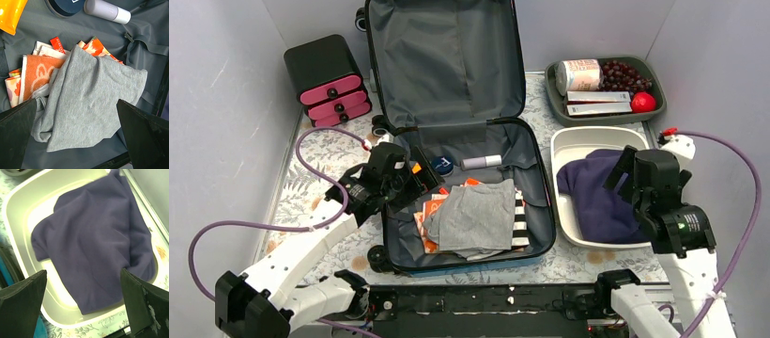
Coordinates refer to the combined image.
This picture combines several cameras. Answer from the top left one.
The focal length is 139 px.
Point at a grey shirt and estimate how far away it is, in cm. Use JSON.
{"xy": [88, 102], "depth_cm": 24.8}
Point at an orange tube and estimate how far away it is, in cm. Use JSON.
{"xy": [1, 12], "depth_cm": 17.6}
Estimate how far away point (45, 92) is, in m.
0.234
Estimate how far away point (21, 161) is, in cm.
11.2
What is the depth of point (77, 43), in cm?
27.3
